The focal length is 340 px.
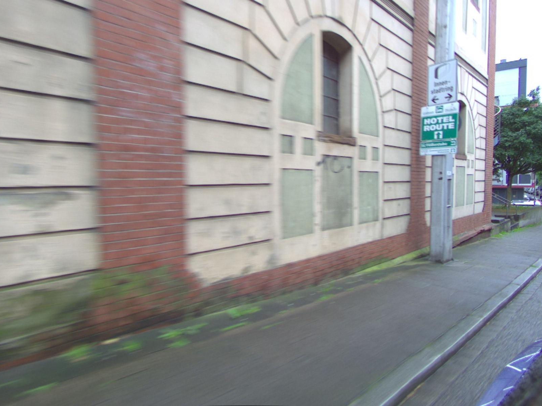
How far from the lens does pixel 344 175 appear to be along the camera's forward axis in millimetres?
5837

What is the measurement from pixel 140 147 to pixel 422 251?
7218 millimetres

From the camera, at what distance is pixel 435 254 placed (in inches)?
310

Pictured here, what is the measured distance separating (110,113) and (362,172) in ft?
15.1

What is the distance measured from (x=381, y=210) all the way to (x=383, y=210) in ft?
0.17

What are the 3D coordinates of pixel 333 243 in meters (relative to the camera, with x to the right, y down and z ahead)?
(1.03, 0.65, 5.68)

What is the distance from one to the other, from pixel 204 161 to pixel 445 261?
6.30m

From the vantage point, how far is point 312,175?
5201mm

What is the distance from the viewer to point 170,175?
11.0 feet

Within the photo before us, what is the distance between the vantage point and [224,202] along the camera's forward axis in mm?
3913

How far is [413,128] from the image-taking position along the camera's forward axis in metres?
7.87

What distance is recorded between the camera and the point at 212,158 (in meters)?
3.76

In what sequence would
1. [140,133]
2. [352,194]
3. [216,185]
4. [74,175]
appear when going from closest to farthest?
[74,175] → [140,133] → [216,185] → [352,194]

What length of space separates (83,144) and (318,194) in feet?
11.4

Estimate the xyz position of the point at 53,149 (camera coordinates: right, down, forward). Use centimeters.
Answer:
(-177, -42, 261)

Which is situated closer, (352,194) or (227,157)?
(227,157)

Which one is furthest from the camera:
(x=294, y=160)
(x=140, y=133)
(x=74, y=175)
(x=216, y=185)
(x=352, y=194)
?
(x=352, y=194)

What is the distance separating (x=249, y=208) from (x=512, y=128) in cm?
2461

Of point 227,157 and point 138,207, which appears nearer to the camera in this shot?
point 138,207

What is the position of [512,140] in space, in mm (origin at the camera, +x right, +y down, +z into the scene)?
(15038, -3782, 22125)

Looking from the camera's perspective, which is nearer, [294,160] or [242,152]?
[242,152]

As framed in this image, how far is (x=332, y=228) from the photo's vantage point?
5.65 meters

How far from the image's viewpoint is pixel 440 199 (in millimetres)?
7744
